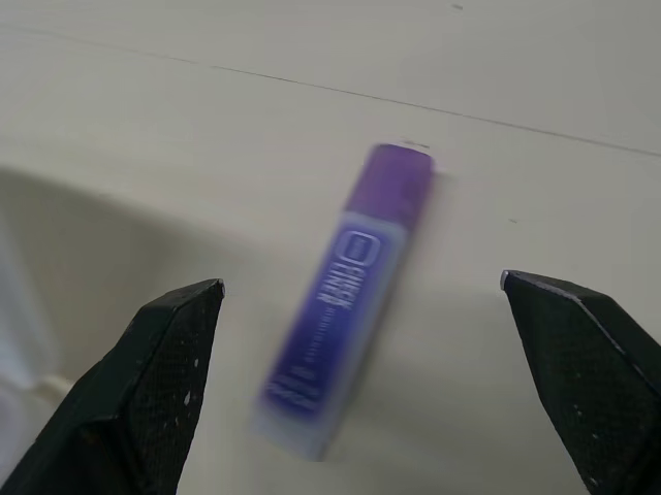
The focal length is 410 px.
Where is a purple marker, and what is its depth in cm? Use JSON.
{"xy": [347, 294], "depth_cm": 13.3}
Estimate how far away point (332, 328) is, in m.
0.128
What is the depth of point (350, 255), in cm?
14.0
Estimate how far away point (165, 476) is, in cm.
6.7
